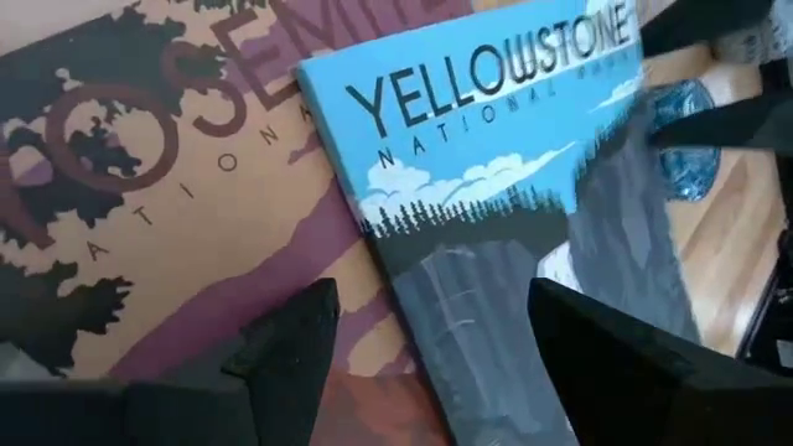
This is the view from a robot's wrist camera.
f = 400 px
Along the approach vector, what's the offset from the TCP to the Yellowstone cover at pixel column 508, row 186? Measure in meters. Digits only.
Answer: 0.035
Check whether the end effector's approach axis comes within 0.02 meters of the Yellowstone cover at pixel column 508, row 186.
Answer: no
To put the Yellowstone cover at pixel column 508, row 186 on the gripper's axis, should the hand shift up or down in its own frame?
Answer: up
